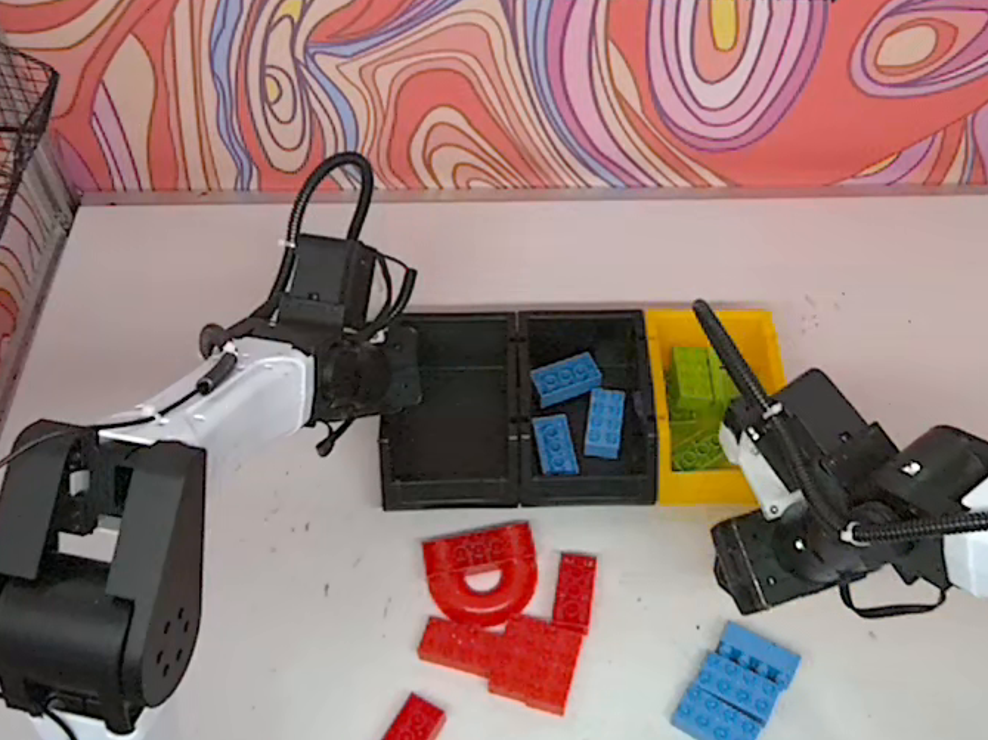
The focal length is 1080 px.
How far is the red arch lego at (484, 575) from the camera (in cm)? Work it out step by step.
Edge pixels: (432, 585), (536, 565)
Physical size ≈ 9.2 cm
Size in pixels = √((536 - 432)² + (585 - 565)²) = 106 px
Distance = focal length × physical size / size in pixels = 1080 × 9.2 / 106 = 93.7 cm
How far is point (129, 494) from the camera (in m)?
0.517
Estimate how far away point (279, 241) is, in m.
0.809
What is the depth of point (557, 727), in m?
0.860
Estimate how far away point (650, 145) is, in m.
1.251
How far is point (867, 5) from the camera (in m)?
1.113
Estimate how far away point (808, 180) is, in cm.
129.3
